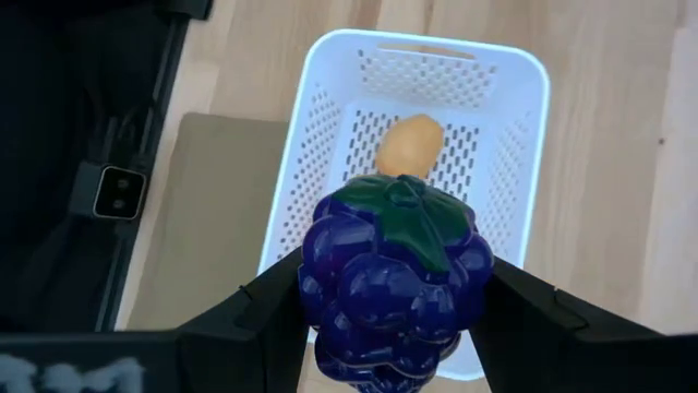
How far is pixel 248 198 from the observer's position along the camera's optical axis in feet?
0.971

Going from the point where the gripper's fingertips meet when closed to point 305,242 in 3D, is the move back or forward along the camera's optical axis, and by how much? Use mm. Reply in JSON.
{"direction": "back", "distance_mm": 27}

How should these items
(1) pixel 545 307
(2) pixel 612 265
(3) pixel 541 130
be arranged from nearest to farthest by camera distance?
(1) pixel 545 307 → (3) pixel 541 130 → (2) pixel 612 265

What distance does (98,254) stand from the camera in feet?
1.081

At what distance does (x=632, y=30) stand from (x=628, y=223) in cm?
15.3

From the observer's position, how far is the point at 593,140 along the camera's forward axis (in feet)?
0.895

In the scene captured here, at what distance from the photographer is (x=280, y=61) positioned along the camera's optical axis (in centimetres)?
31.9

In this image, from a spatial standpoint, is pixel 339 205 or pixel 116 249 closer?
pixel 339 205

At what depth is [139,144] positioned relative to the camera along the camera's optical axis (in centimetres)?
32.2

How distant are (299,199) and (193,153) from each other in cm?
12.7

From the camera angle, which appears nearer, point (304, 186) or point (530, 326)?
point (530, 326)

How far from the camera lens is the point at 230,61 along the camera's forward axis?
1.070ft

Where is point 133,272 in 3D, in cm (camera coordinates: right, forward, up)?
(-19.2, 31.0, -6.6)

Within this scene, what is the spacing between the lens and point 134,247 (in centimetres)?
31.3

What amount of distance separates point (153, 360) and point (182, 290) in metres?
0.296

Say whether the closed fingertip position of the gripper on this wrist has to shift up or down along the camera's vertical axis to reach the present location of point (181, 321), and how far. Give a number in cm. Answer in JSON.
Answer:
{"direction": "down", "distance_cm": 8.4}

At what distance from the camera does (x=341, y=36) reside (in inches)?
8.87

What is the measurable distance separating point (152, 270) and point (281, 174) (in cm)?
17.6

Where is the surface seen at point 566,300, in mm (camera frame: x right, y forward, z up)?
(42, 68, -20)

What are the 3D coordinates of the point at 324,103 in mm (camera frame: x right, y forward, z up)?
(-19, 261, 70)

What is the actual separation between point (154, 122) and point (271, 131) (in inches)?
4.77

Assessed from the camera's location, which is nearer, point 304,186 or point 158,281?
point 304,186

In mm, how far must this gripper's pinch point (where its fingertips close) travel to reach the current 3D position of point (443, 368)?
128

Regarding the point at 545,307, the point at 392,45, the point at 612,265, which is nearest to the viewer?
the point at 545,307

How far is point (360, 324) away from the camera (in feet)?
0.236

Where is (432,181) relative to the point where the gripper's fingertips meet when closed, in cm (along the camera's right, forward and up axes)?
(5.6, 18.0, 3.1)

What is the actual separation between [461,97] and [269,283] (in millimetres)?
237
